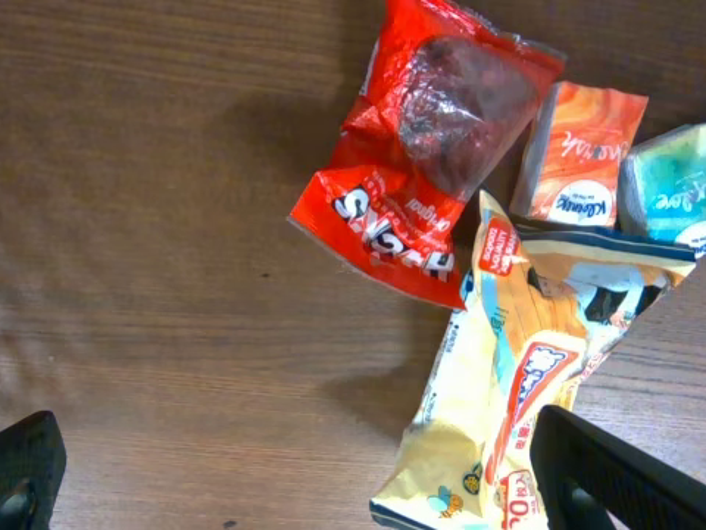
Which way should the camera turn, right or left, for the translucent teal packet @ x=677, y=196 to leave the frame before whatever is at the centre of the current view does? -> left
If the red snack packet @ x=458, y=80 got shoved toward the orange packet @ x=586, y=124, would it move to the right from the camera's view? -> yes
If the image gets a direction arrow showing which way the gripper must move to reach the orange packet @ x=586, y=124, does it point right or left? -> right
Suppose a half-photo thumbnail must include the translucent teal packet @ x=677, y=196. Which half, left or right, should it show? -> right
